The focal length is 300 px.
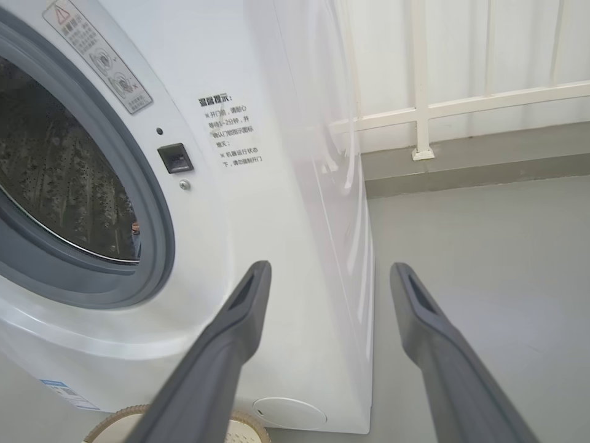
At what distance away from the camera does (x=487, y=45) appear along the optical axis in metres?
0.743

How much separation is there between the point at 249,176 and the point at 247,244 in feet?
0.200

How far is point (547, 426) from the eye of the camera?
356 mm

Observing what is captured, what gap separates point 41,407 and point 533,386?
0.925 metres

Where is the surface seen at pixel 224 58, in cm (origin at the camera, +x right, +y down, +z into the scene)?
(-4.0, -9.2, 17.2)

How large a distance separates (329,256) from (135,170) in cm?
17.4

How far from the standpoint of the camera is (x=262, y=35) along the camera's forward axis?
170 millimetres

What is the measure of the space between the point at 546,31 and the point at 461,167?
400mm

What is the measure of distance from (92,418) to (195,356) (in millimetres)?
730

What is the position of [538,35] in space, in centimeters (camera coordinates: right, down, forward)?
(63.4, -48.7, 70.7)

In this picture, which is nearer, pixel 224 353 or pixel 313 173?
pixel 224 353

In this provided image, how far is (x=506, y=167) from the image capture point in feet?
2.643

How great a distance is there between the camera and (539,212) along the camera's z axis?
0.699 metres

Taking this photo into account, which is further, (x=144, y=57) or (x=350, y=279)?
(x=350, y=279)

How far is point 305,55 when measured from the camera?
243 millimetres

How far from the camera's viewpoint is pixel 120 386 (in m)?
0.464

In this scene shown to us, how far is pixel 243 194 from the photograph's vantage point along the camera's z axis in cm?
22.0

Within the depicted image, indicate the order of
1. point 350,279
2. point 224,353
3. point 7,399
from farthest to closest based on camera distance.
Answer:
point 7,399 > point 350,279 > point 224,353

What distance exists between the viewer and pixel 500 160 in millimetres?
813

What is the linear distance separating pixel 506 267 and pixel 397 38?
2.094 ft

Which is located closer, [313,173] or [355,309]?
[313,173]

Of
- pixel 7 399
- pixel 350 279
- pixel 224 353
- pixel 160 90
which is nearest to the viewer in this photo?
pixel 224 353

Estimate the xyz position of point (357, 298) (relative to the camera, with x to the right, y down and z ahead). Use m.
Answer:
(0.085, 0.103, 0.397)
